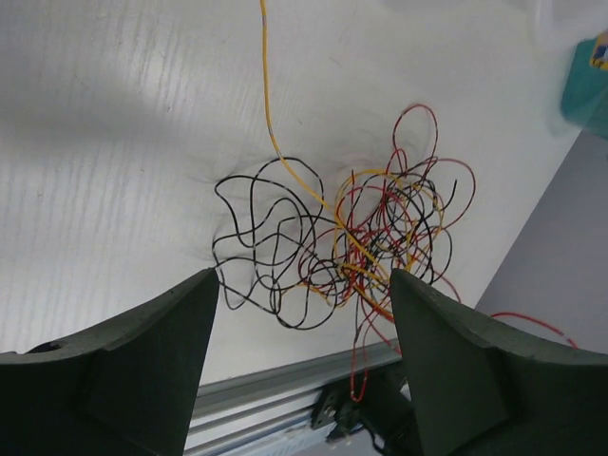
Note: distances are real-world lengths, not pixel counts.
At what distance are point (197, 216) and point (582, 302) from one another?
2.208 ft

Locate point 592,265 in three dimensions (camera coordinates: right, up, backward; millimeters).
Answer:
(496, -44, -599)

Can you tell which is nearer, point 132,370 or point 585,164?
point 132,370

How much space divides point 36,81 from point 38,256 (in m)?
0.085

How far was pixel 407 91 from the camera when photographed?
28.6cm

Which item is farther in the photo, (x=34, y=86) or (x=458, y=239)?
(x=458, y=239)

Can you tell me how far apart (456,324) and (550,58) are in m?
0.440

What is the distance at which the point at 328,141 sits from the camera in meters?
0.263

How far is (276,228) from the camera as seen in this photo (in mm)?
275

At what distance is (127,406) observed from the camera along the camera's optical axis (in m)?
0.078

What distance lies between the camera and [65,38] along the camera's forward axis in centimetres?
15.5

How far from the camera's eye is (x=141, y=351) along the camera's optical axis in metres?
0.084

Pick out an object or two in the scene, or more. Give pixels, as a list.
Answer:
- cables [361, 237]

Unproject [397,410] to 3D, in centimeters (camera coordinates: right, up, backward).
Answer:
(13.3, -22.1, -47.3)

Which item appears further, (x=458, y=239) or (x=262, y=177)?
(x=458, y=239)

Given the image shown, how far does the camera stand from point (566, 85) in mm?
440

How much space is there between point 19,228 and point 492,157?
0.442 m

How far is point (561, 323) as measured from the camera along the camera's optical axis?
0.628 metres
